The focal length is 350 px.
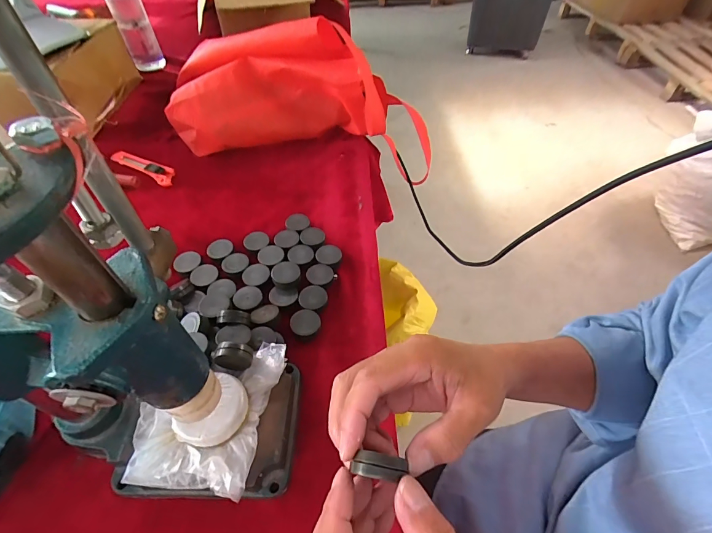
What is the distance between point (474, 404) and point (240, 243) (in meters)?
0.34

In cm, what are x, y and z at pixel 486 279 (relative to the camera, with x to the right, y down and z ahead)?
(46.7, 4.7, 126.7)

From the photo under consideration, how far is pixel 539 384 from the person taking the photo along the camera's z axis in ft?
0.96

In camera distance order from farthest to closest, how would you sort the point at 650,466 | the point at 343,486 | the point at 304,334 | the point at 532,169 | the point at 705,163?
the point at 532,169, the point at 705,163, the point at 304,334, the point at 650,466, the point at 343,486

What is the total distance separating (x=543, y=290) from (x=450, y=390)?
1175 mm

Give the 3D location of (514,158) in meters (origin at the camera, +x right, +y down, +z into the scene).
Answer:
(0.771, -0.529, 1.721)

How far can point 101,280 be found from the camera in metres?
0.16

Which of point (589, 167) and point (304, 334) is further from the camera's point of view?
point (589, 167)

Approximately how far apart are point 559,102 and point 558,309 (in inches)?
55.08

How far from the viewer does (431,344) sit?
24.0 centimetres

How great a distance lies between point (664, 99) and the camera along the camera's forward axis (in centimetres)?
188.0

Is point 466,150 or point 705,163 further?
point 466,150

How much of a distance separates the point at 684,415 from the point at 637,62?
8.933ft

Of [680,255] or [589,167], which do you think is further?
[589,167]

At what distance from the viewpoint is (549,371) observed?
0.966ft

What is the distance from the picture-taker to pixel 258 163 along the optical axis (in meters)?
0.56

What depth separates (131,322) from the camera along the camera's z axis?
0.17 m

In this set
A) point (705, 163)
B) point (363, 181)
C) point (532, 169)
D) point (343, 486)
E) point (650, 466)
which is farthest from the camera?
point (532, 169)

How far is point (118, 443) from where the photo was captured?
0.29m

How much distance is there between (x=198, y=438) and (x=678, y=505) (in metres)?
0.33

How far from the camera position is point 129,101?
0.66 meters

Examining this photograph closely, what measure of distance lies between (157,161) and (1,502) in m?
0.45

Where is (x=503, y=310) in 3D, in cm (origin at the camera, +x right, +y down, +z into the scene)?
(50.1, 15.0, 120.2)
